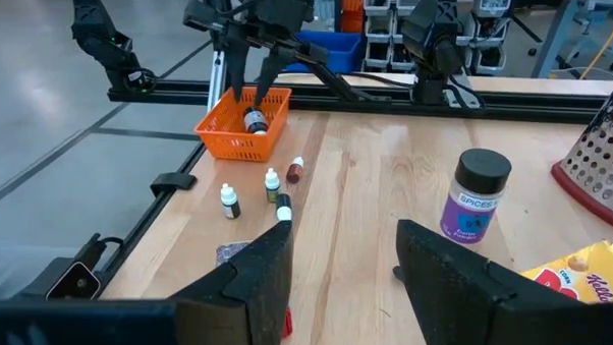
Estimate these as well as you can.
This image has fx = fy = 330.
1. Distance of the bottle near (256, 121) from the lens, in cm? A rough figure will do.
Somewhere near 53cm.
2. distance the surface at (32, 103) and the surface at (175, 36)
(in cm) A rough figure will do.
Straight line: 159cm.
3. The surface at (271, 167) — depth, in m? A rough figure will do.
Looks like 0.50m.
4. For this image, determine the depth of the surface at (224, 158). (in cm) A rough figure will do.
I'd say 52cm.
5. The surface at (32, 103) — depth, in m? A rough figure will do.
It's 2.75m away.
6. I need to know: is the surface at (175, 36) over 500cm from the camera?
no
